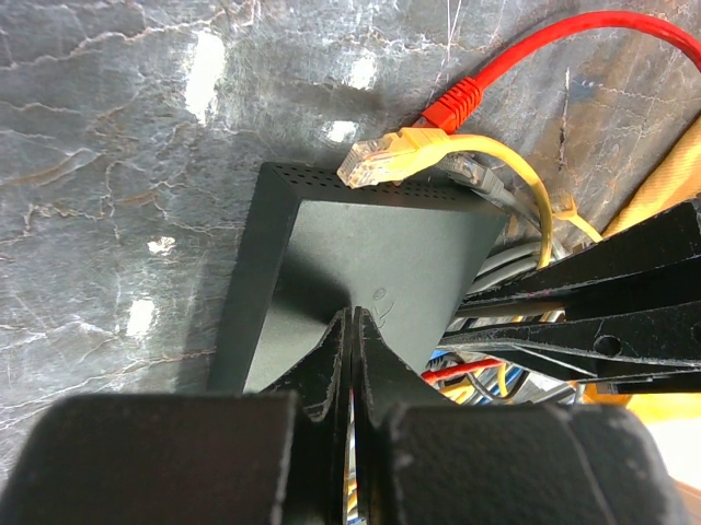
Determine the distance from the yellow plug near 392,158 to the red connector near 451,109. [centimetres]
Estimated: 3.8 centimetres.
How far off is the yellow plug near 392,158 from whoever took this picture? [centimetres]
Its depth is about 12.5 centimetres.
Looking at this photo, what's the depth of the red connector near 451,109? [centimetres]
Around 14.7 centimetres.
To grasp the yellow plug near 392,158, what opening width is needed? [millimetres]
About 15 millimetres, judging by the image.
